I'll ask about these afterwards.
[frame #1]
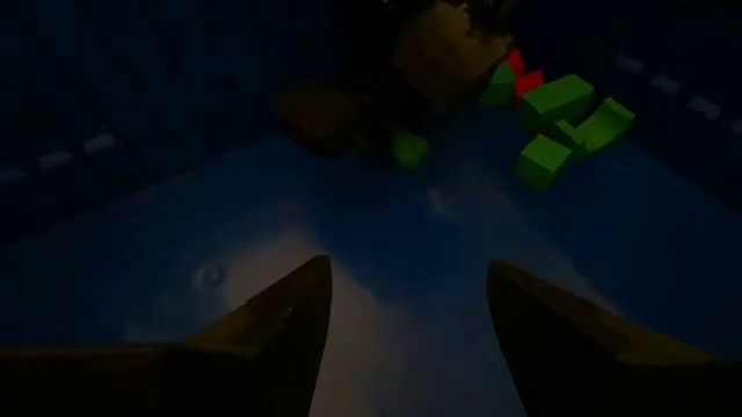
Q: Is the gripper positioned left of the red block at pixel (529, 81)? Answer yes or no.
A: Yes
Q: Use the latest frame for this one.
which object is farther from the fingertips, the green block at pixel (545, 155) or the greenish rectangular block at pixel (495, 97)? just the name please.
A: greenish rectangular block
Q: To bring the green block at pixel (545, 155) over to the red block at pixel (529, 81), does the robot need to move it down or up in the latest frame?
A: up
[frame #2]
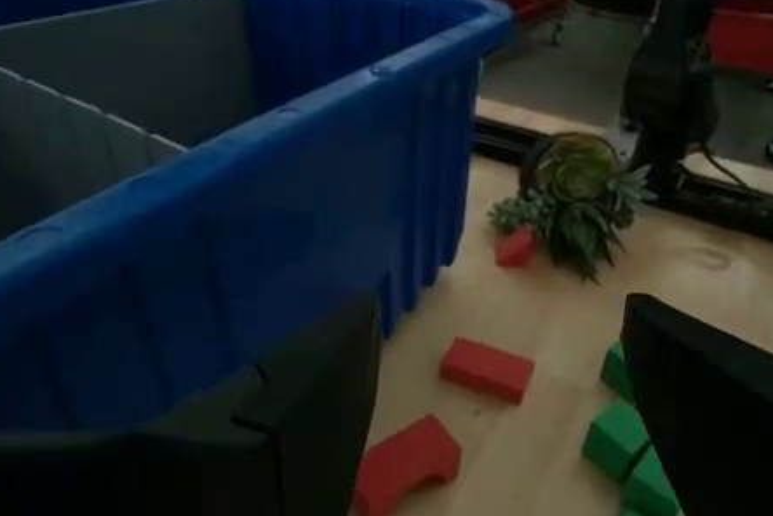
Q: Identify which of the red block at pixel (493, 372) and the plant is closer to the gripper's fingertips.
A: red block
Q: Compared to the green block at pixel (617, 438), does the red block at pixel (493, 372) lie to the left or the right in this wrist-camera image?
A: left
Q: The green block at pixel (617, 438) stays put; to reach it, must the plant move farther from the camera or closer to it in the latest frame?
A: closer
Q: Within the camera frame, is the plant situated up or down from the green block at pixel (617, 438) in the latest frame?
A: up
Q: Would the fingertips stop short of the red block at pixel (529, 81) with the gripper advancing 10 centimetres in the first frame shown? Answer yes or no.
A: Yes
